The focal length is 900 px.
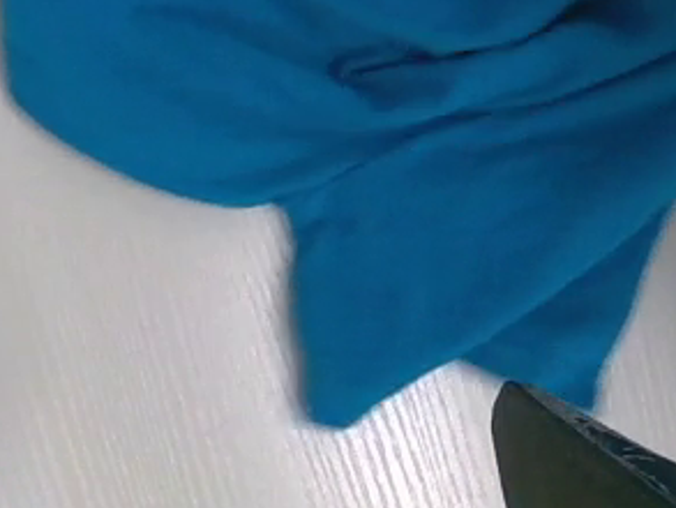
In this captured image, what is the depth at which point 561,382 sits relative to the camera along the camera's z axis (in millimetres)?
345

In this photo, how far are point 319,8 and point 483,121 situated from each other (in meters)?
0.069

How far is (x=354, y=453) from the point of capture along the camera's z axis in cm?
32.4

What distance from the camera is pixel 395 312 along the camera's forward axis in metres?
0.323

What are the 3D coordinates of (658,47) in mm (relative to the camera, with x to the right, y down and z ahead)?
(110, -71, 326)

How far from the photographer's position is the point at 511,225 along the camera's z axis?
32.8cm

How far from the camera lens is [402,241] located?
1.050 ft

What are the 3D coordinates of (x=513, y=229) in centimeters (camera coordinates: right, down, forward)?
(6.1, -0.8, 32.8)

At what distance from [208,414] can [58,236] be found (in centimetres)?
7.9

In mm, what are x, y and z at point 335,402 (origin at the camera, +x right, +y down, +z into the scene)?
(-1, 53, 319)

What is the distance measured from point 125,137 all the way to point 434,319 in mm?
125

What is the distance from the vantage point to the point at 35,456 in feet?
0.937

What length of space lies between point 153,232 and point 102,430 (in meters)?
0.069

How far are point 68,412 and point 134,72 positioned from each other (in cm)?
11.2

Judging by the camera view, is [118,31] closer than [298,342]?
Yes

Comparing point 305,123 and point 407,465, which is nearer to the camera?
point 305,123

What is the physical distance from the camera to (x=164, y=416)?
30.1 cm

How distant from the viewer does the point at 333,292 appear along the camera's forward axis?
31.6 centimetres

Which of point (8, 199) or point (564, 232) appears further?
point (564, 232)

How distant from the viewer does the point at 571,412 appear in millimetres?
132

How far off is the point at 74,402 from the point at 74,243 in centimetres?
5.3
